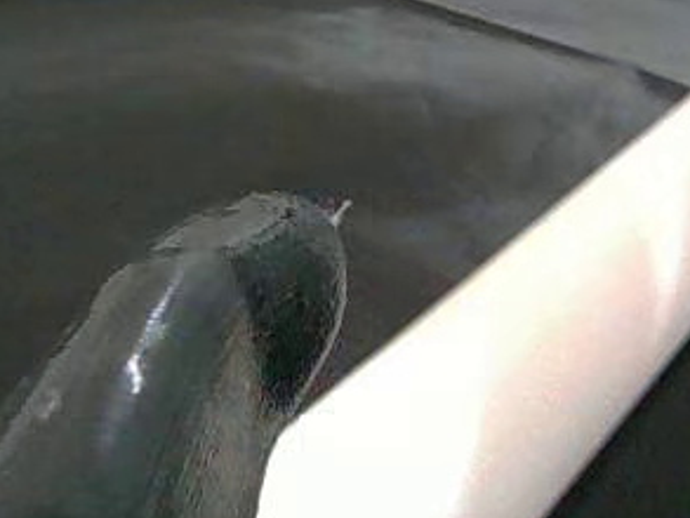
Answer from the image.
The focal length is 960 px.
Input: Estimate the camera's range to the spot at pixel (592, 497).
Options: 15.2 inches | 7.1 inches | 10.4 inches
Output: 7.1 inches
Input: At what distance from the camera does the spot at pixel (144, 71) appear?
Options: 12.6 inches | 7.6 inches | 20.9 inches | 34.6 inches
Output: 12.6 inches
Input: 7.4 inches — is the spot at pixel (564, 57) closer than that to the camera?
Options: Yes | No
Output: No
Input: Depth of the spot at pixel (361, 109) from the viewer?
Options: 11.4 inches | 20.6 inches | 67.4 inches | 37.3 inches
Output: 11.4 inches
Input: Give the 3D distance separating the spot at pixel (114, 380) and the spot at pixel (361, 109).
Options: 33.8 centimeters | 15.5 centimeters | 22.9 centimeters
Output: 22.9 centimeters
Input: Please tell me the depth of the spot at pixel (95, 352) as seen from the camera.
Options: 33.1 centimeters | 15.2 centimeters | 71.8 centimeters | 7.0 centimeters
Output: 7.0 centimeters
